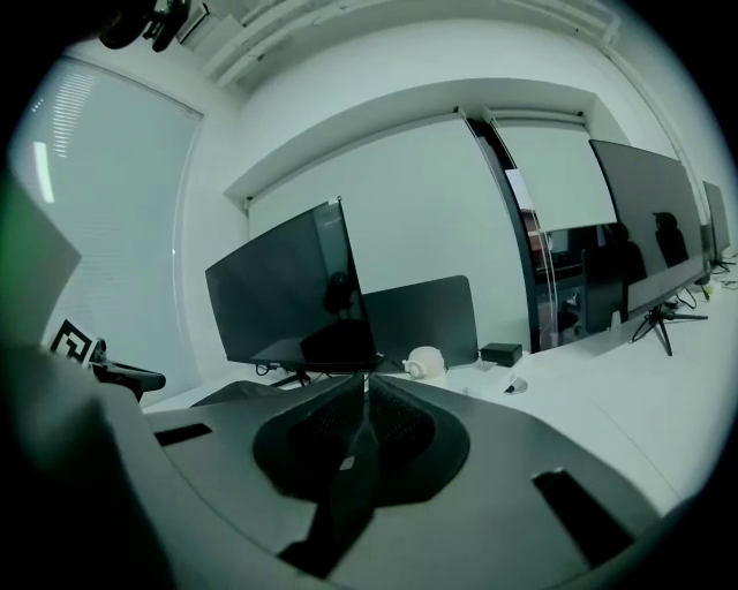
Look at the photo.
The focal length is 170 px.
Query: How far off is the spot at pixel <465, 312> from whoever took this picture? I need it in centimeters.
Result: About 39 cm.
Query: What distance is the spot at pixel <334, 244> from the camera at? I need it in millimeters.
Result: Estimated at 336 mm.
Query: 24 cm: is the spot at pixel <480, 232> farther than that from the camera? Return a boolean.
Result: true
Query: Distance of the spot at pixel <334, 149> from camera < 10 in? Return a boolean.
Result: false
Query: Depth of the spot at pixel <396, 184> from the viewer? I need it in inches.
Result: Roughly 25 in.
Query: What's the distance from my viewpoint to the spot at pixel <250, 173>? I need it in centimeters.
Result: Roughly 72 cm.
